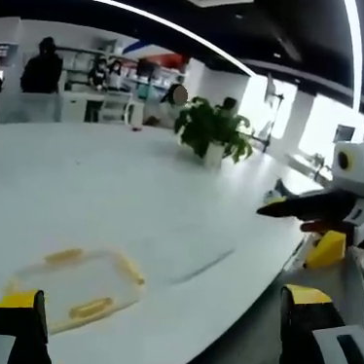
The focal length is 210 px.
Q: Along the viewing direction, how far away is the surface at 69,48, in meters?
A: 3.751 m.
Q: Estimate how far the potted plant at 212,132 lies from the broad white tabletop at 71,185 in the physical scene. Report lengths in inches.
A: 24.1 in.
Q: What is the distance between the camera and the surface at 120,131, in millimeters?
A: 1108 mm.
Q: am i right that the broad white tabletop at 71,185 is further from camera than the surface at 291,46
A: No.
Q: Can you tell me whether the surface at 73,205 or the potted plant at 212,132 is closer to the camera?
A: The surface at 73,205.
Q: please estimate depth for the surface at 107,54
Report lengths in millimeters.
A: 4459 mm.
